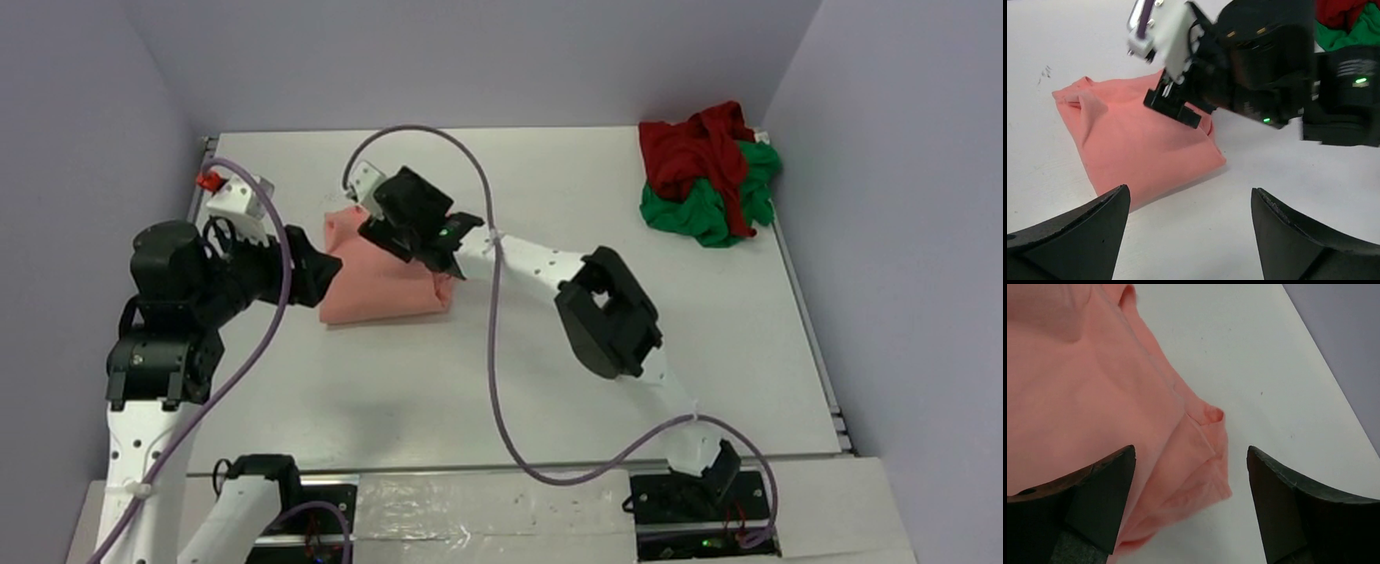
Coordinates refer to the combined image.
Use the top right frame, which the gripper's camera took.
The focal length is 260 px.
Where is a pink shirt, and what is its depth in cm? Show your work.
Pixel: (1134, 146)
Opposite edges: (1117, 79), (1171, 191)
Span in the image = √((1171 - 1117)² + (191 - 79)²) = 124 px
Physical span ≈ 21.0 cm
Depth = focal length · physical span / span in the image = 260 · 21.0 / 124 = 44.0 cm
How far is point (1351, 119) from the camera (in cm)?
21.1
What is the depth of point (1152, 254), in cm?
40.0
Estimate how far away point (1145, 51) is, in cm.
23.0
